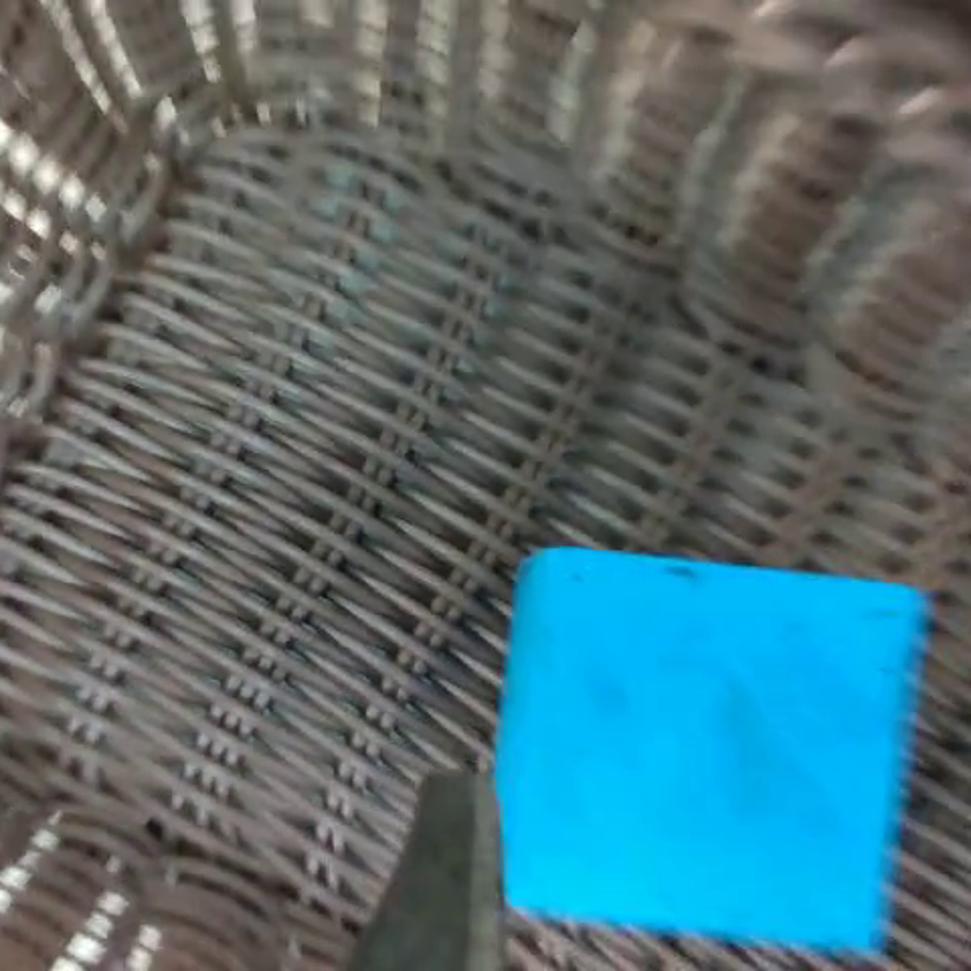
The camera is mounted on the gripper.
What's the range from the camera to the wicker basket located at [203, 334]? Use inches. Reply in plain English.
The range from the camera to the wicker basket located at [203, 334] is 8.3 inches.
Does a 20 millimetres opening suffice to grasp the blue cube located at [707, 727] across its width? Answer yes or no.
No.
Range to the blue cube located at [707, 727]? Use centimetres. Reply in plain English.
The blue cube located at [707, 727] lies at roughly 16.2 centimetres from the camera.
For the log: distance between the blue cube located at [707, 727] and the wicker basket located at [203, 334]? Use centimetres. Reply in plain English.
Measured point to point, the blue cube located at [707, 727] and the wicker basket located at [203, 334] are 10.7 centimetres apart.
